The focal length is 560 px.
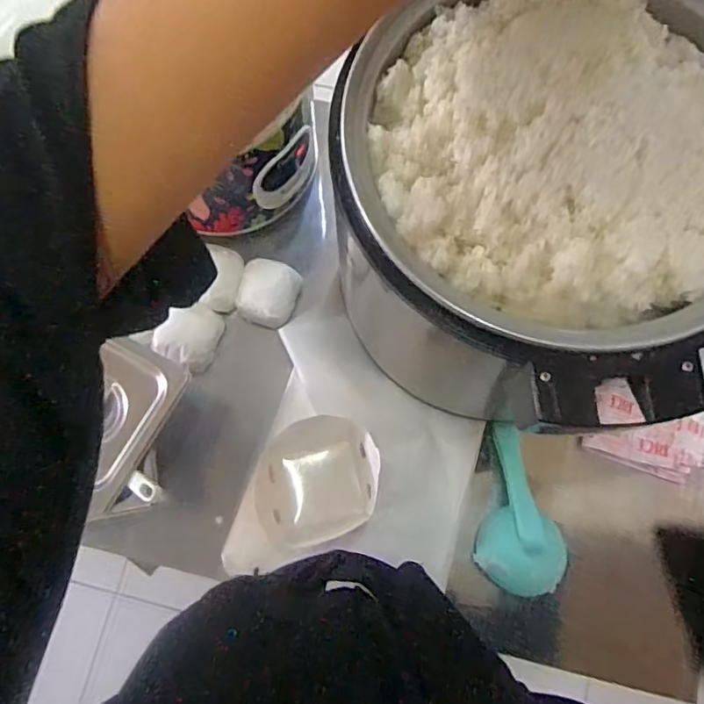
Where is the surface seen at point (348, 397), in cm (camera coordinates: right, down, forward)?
(-0.4, 5.6, 69.4)

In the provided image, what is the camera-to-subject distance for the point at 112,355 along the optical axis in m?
0.588

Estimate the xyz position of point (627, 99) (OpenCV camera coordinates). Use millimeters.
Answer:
(211, -194, 428)

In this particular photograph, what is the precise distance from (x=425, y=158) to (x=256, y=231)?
1.198ft

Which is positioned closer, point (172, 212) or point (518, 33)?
point (172, 212)

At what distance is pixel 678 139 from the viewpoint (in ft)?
1.371

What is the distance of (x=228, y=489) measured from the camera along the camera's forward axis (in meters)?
0.762

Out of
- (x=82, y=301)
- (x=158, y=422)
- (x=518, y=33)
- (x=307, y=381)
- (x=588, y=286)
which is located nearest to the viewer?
(x=82, y=301)

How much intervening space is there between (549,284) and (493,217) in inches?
2.54

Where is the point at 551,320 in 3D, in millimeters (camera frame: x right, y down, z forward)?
(152, -24, 423)

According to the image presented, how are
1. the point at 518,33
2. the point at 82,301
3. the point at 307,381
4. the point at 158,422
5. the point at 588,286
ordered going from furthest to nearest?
1. the point at 307,381
2. the point at 158,422
3. the point at 518,33
4. the point at 588,286
5. the point at 82,301

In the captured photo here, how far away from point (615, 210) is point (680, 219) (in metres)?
0.047

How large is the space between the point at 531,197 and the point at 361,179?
0.125 m

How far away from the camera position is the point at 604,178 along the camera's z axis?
40.7 cm

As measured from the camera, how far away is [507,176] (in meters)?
0.413

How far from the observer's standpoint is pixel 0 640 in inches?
8.30

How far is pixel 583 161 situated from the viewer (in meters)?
0.413

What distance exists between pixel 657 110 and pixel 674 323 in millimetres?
167

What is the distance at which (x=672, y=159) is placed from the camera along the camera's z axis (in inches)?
16.22

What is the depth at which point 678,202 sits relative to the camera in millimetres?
403

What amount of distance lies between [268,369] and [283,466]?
0.182 metres

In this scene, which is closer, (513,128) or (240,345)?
(513,128)

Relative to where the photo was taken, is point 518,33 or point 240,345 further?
point 240,345
